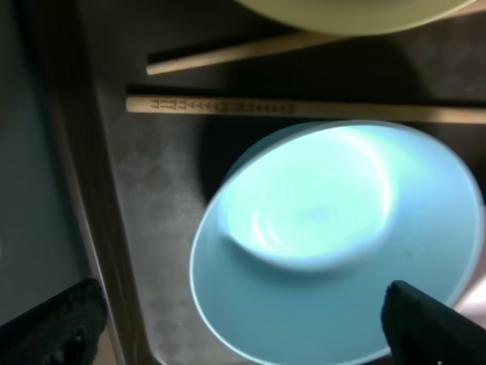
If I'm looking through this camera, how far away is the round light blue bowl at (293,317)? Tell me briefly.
About 16.8 centimetres from the camera.

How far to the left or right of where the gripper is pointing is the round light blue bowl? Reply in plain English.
2.8 centimetres to the right to line up with the round light blue bowl.

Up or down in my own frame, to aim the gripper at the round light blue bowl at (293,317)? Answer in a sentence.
In the tool frame, pointing straight at the round light blue bowl at (293,317) requires the gripper to move down.

